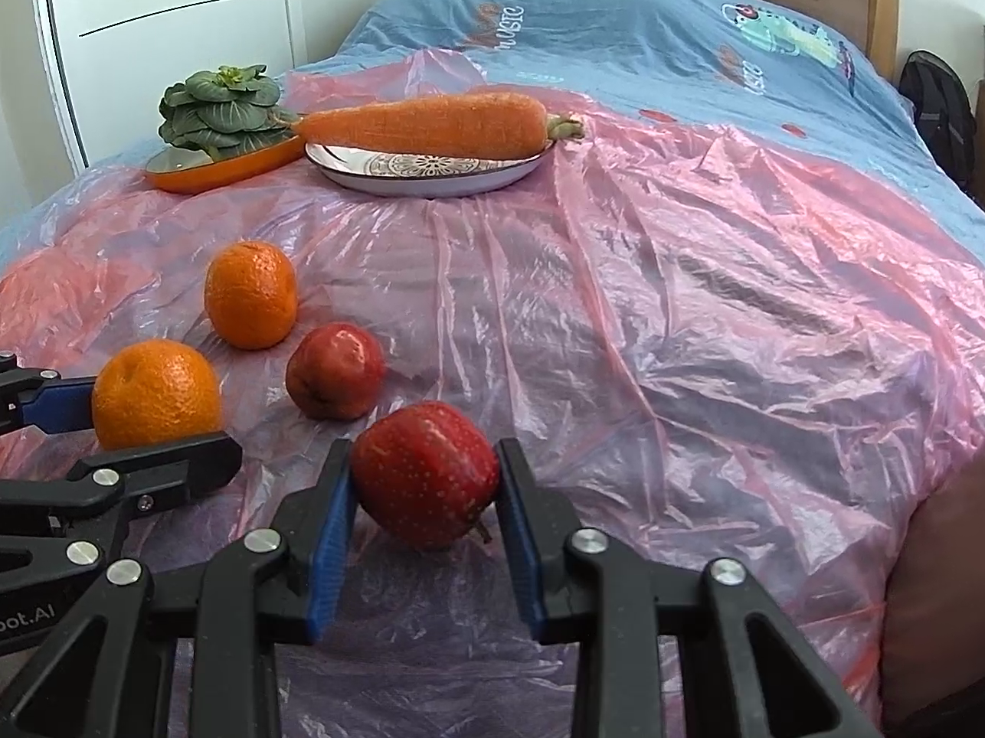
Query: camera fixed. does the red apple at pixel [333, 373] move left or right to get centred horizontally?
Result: Right.
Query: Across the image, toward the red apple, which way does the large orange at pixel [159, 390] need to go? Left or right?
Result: Right.
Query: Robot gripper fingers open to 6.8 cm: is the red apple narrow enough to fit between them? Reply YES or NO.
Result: YES.
